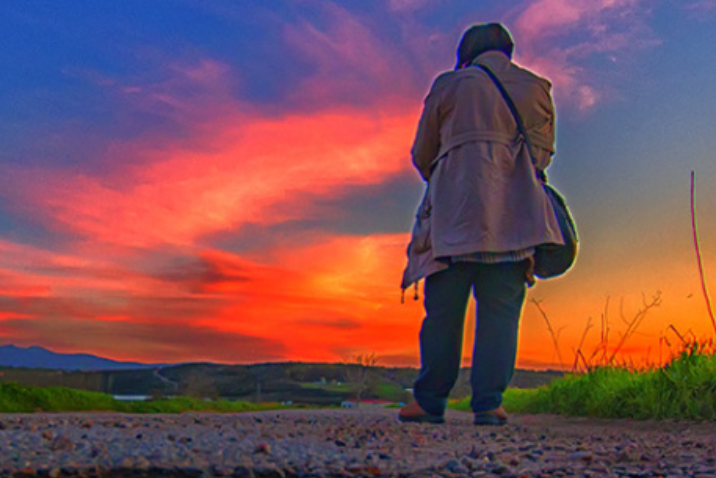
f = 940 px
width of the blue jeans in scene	0.40 meters.
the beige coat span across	0.55 meters.
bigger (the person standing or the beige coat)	The person standing.
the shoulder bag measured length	0.95 meters.
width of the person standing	0.60 meters.
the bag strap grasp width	0.05 meters.
